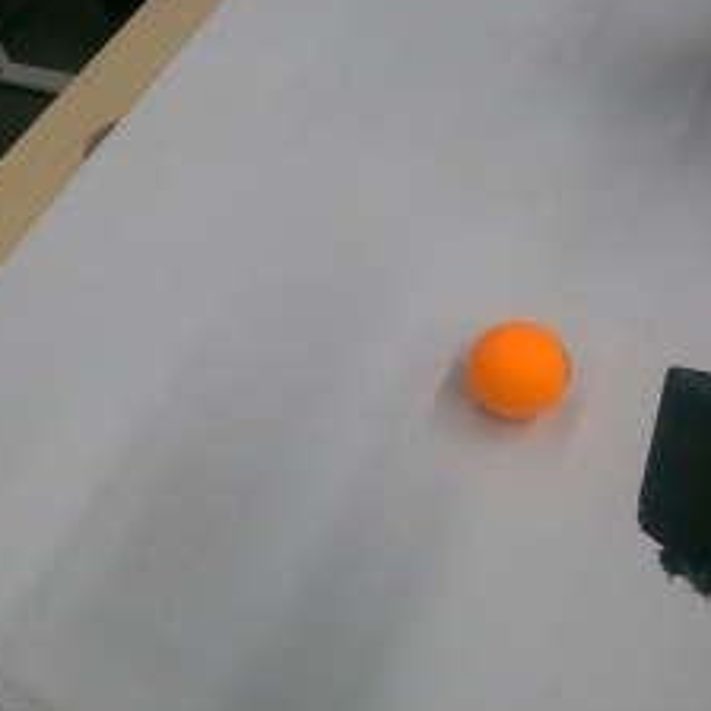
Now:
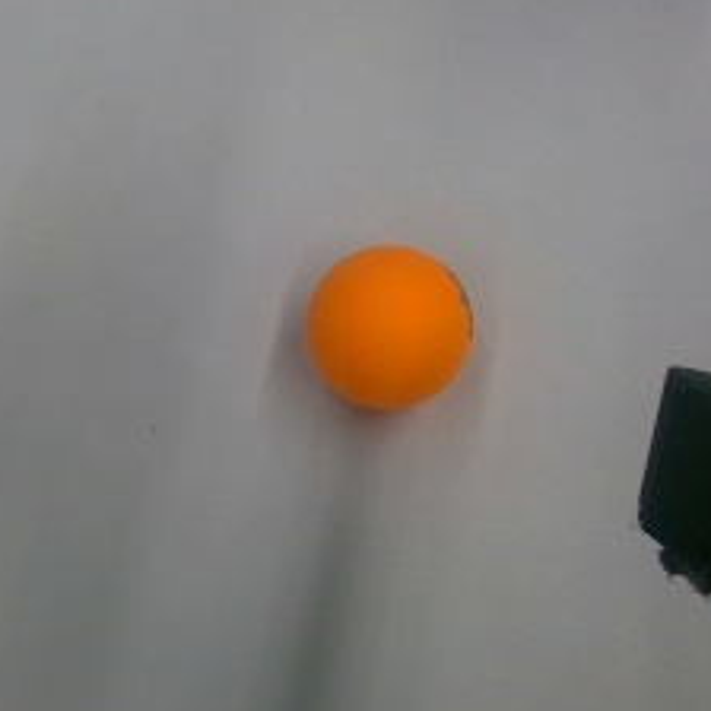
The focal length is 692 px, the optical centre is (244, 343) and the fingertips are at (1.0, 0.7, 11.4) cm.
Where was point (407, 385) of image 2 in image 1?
[522, 403]
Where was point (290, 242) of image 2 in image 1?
[456, 330]
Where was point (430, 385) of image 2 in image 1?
[537, 404]
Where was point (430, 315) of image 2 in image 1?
[539, 360]
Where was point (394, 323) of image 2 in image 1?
[518, 360]
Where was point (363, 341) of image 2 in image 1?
[498, 368]
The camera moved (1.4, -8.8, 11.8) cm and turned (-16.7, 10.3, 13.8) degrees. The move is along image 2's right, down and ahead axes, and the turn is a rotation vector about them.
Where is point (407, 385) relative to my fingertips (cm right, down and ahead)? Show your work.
Match in image 1: (522, 403)
Lens distortion: small
Without the rotation = (522, 403) rotated by (16.7, -10.3, -13.8) degrees = (374, 150)
Parallax in y = 150 − 385 = -235 px
Pixels from centre = 150 − 343 = -193 px
Depth = (focal length × move down − pixels from centre × move ahead) / parallax = (692 × (-8.8) − (-193) × 11.8) / (-235) = (-6089.6 − (-2277.4)) / (-235) = -3812.2 / (-235) = 16.2 cm
Right of the camera = (x − centre x) × depth / focal length = (407 − 244) × 16.2 / 692 = 3.8 cm
Down from the camera = (y − centre y) × depth / focal length = (385 − 343) × 16.2 / 692 = 1.0 cm
From the fingertips = (right, down, depth) − fingertips = (3.8, 1.0, 16.2) − (1.0, 0.7, 11.4) = (2.8, 0.3, 4.8) cm
Is that point where the fingertips would close? no
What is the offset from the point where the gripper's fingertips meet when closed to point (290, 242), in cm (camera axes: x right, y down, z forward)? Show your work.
Match in image 1: (456, 330)
Lens distortion: small
Without the rotation = (456, 330) rotated by (16.7, -10.3, -13.8) degrees = (300, 90)
Parallax in y = 90 − 242 = -152 px
Pixels from centre = 90 − 343 = -253 px
Depth = (focal length × move down − pixels from centre × move ahead) / parallax = (692 × (-8.8) − (-253) × 11.8) / (-152) = (-6089.6 − (-2985.4)) / (-152) = -3104.2 / (-152) = 20.4 cm
Right of the camera = (x − centre x) × depth / focal length = (290 − 244) × 20.4 / 692 = 1.4 cm
Down from the camera = (y − centre y) × depth / focal length = (242 − 343) × 20.4 / 692 = -3.0 cm
From the fingertips = (right, down, depth) − fingertips = (1.4, -3.0, 20.4) − (1.0, 0.7, 11.4) = (0.4, -3.7, 9.0) cm
Is that point where the fingertips would close? no
